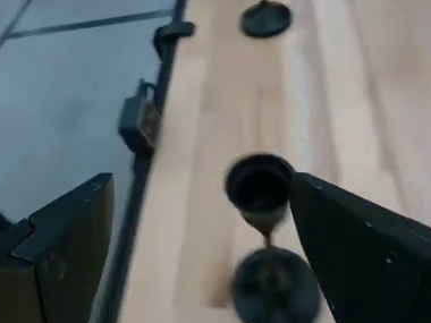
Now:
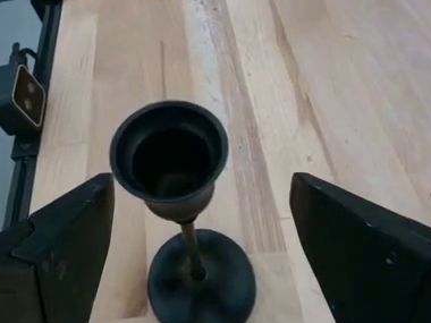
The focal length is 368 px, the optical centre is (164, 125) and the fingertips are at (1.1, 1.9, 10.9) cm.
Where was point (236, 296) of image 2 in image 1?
[302, 304]
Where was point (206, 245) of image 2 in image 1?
[283, 260]
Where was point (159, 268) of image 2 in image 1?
[242, 273]
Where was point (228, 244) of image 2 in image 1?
[300, 262]
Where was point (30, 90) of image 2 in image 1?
[150, 118]
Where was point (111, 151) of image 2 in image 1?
[224, 180]
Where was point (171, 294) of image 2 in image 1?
[250, 294]
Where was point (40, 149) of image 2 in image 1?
[151, 166]
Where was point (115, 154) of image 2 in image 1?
[226, 183]
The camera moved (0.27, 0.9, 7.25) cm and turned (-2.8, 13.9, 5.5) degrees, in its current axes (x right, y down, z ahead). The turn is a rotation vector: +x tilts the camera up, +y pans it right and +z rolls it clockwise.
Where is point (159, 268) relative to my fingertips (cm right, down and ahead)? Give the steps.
In image 1: (242, 273)
Lens distortion: small
With the camera's turn undone = (242, 273) rotated by (2.8, -13.9, -5.5) degrees = (163, 245)
Disparity in y = 245 - 268 = -23 px
Pixels from centre = 245 - 125 = 120 px
Depth = (focal length · move down - pixels from centre · move ahead) / disparity = (368 · 0.9 - 120 · 7.25) / (-23) = (331.2 - 870) / (-23) = -538.8 / (-23) = 23.4 cm
Right of the camera = (x - centre x) · depth / focal length = (159 - 164) · 23.4 / 368 = -0.3 cm
Down from the camera = (y - centre y) · depth / focal length = (268 - 125) · 23.4 / 368 = 9.1 cm
Offset = (right, down, depth) - fingertips = (-0.3, 9.1, 23.4) - (1.1, 1.9, 10.9) = (-1.4, 7.2, 12.5) cm
Between the fingers? no
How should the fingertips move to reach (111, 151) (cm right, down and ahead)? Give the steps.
In image 1: (224, 180)
Lens distortion: small
With the camera's turn undone = (224, 180) rotated by (2.8, -13.9, -5.5) degrees = (138, 160)
Disparity in x = 138 - 111 = 27 px
Pixels from centre = 138 - 164 = -26 px
Depth = (focal length · move right - pixels from centre · move ahead) / disparity = (368 · 0.27 - (-26) · 7.25) / 27 = (99.36 - (-188.5)) / 27 = 287.86 / 27 = 10.7 cm
Right of the camera = (x - centre x) · depth / focal length = (111 - 164) · 10.7 / 368 = -1.5 cm
Down from the camera = (y - centre y) · depth / focal length = (151 - 125) · 10.7 / 368 = 0.8 cm
Offset = (right, down, depth) - fingertips = (-1.5, 0.8, 10.7) - (1.1, 1.9, 10.9) = (-2.6, -1.1, -0.2) cm
Between the fingers? maybe
